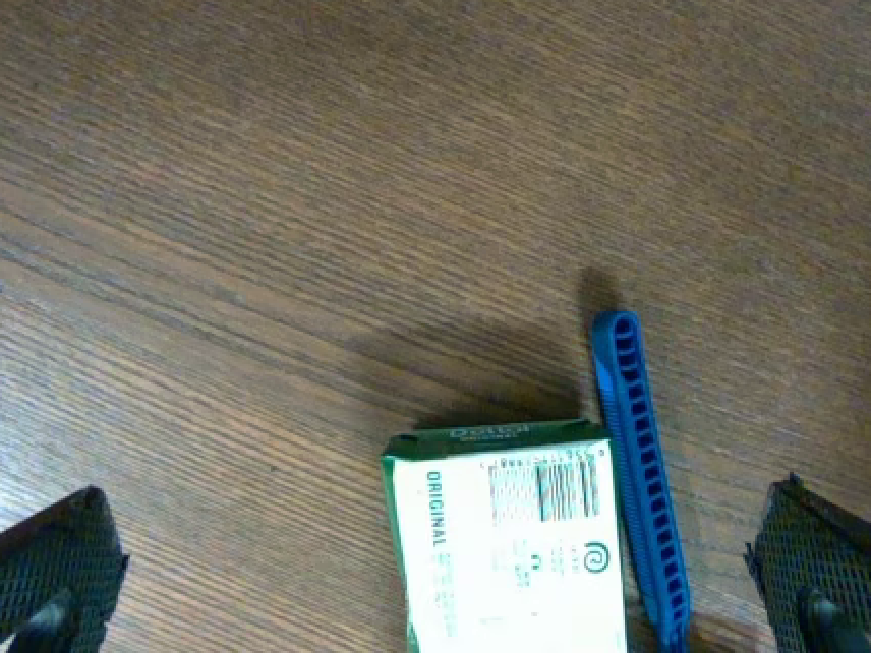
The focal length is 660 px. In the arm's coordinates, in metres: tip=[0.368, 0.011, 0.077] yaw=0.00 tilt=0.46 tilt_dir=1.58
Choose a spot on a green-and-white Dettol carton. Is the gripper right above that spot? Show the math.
Green-and-white Dettol carton: at (503, 509)
Going straight down, the gripper lands at: (441, 410)
Offset right in the image ≈ 0.015 m
Offset up in the image ≈ -0.017 m
Image right, in the arm's axes = (cos(yaw), sin(yaw)) = (cos(0.00), sin(0.00)) = (1.000, 0.000)
Image up, in the arm's axes = (-sin(yaw), cos(yaw)) = (0.000, 1.000)
Move = offset right · image right + offset up · image up = 0.015 · (1.000, 0.000) + (-0.017) · (0.000, 1.000) = (0.015, -0.017) m
New position = tip + move = (0.368, 0.011) + (0.015, -0.017) = (0.383, -0.006) m
Distance to move = √(0.015² + (-0.017)²) = 0.023 m
Lined up (within 0.02 m)? 0.023 ≥ 0.02, so no
